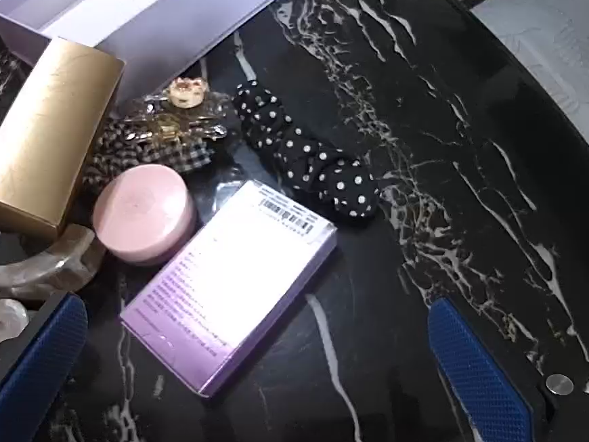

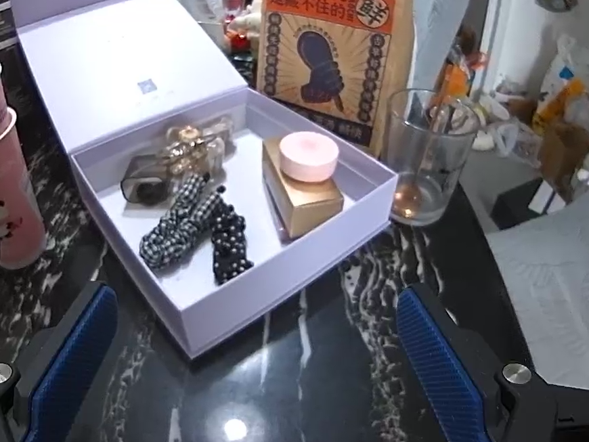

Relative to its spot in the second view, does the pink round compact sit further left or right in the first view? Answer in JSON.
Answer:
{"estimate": "left"}
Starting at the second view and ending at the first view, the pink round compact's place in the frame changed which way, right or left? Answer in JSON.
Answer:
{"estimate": "left"}
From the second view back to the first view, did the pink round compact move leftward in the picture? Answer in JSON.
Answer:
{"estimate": "yes"}
